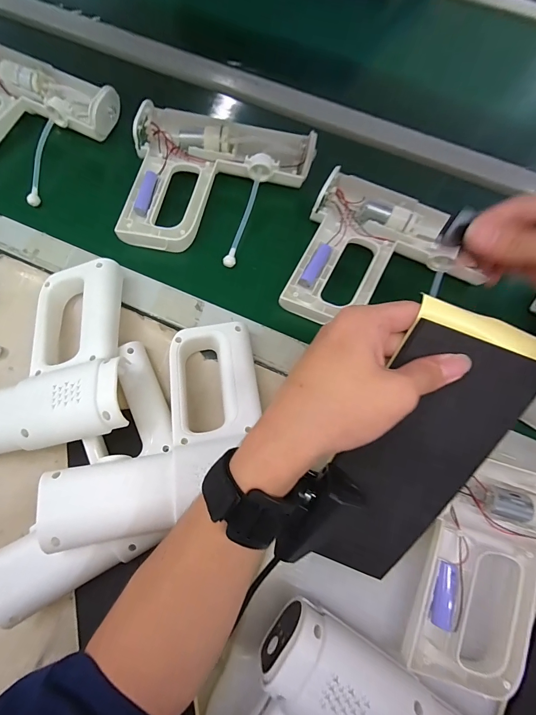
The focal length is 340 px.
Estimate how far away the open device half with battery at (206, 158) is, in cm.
40.1
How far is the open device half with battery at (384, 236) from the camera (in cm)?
38.3
